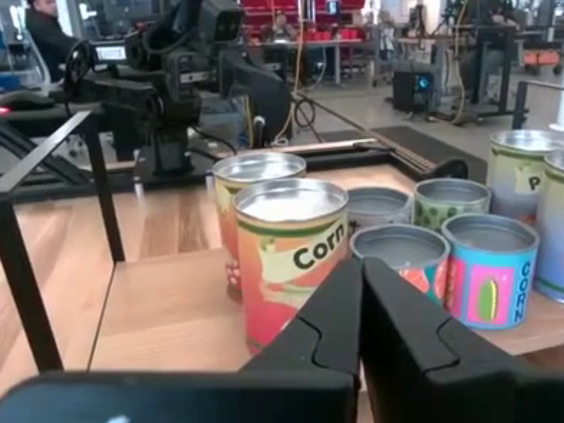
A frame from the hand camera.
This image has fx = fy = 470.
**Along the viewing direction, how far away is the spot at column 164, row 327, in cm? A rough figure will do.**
34 centimetres

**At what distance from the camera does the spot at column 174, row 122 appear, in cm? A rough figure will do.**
72 centimetres

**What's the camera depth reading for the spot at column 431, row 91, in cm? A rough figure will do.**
515 centimetres

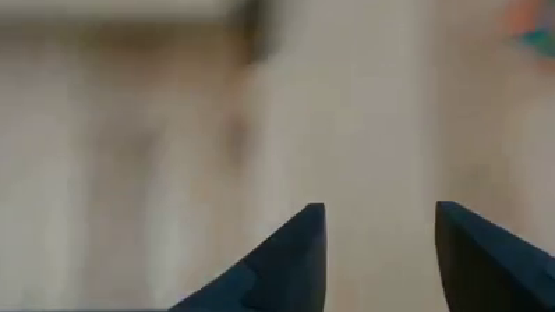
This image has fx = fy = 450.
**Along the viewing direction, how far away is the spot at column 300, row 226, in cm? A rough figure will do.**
9 centimetres

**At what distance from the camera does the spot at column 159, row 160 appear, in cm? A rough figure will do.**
22 centimetres

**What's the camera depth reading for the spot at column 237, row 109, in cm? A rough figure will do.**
23 centimetres

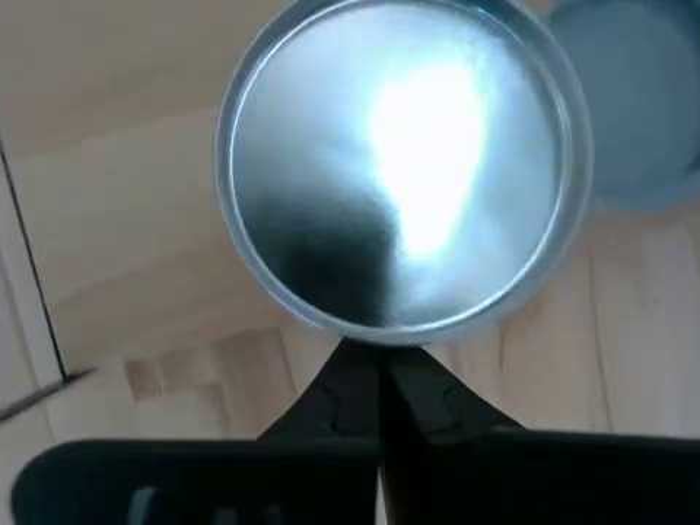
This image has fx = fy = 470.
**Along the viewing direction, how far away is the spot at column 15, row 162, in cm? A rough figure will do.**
17 centimetres

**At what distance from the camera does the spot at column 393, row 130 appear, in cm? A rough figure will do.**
9 centimetres

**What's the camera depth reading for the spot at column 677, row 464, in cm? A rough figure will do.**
4 centimetres

